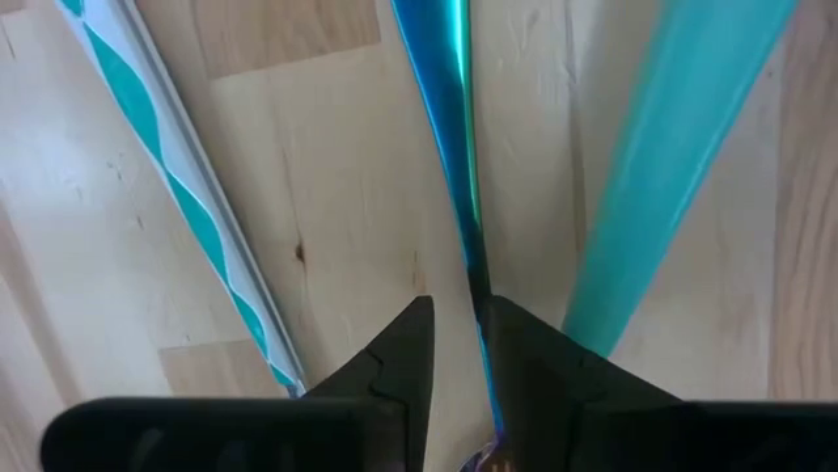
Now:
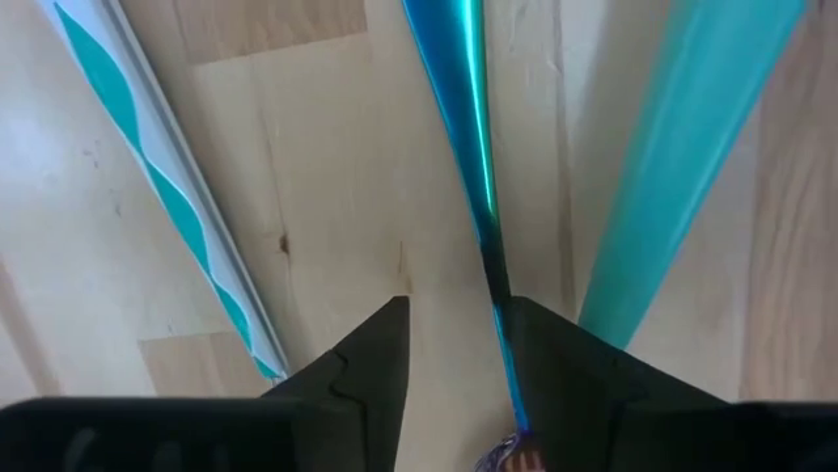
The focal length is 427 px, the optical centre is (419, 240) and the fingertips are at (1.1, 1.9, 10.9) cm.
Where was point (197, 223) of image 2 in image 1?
[215, 232]
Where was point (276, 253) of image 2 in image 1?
[293, 262]
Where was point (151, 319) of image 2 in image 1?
[169, 328]
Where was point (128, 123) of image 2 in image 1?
[151, 136]
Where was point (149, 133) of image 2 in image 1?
[170, 145]
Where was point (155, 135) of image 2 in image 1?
[175, 148]
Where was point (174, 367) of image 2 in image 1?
[193, 376]
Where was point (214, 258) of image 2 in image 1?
[231, 267]
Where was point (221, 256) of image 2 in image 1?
[239, 265]
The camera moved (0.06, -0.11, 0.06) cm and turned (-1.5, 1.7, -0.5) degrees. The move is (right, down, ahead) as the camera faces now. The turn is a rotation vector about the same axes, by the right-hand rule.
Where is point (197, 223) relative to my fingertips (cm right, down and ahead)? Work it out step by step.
Same point in image 1: (215, 232)
Lens distortion: small
Corrected for the turn = (215, 232) rotated by (1.5, -1.7, 0.5) degrees = (199, 219)
Disparity in y = 219 − 223 = -4 px, too small to triangulate
Depth ≈ 11.1 cm
Right of the camera = (x − centre x) × depth ÷ focal length = (197 − 419) × 11.1 ÷ 427 = -5.8 cm
Down from the camera = (y − centre y) × depth ÷ focal length = (223 − 240) × 11.1 ÷ 427 = -0.4 cm
From the fingertips = (right, down, depth) − fingertips = (-5.8, -0.4, 11.1) − (1.1, 1.9, 10.9) = (-6.9, -2.3, 0.2) cm
Between the fingers? no
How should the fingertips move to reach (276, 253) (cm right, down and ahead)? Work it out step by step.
Same point in image 1: (293, 262)
Lens distortion: small
Corrected for the turn = (293, 262) rotated by (1.5, -1.7, 0.5) degrees = (279, 250)
Disparity in x = 279 − 276 = 3 px, too small to triangulate
Depth ≈ 12.0 cm
Right of the camera = (x − centre x) × depth ÷ focal length = (276 − 419) × 12.0 ÷ 427 = -4.0 cm
Down from the camera = (y − centre y) × depth ÷ focal length = (253 − 240) × 12.0 ÷ 427 = 0.4 cm
From the fingertips = (right, down, depth) − fingertips = (-4.0, 0.4, 12.0) − (1.1, 1.9, 10.9) = (-5.1, -1.5, 1.1) cm
Between the fingers? no
